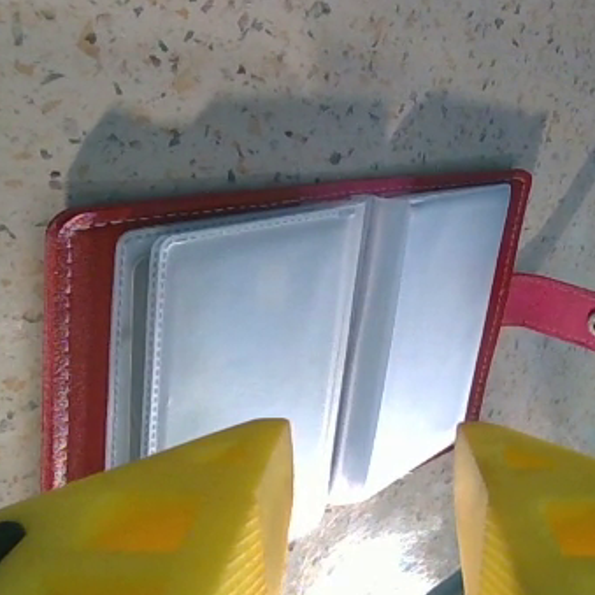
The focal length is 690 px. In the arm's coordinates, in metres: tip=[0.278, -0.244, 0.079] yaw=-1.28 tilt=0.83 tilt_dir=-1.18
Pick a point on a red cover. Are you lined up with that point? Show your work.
Red cover: pixel (544, 304)
Spot straight below the gripper: (147, 302)
Gap right in the image ~ 0.147 m
Gap up in the image ~ -0.062 m
Image right, in the arm's axes = (cos(yaw), sin(yaw)) = (cos(-1.28), sin(-1.28)) = (0.287, -0.958)
Image up, in the arm's axes = (-sin(yaw), cos(yaw)) = (0.958, 0.287)
Move = gap right * image right + gap up * image up = 0.147 * (0.287, -0.958) + (-0.062) * (0.958, 0.287) = (-0.017, -0.159) m
New position = tip + move = (0.278, -0.244) + (-0.017, -0.159) = (0.261, -0.403) m
Length of the move = sqrt((-0.017)**2 + (-0.159)**2) = 0.160 m
Lined up (within 0.02 m)? 0.160 >= 0.02, so no
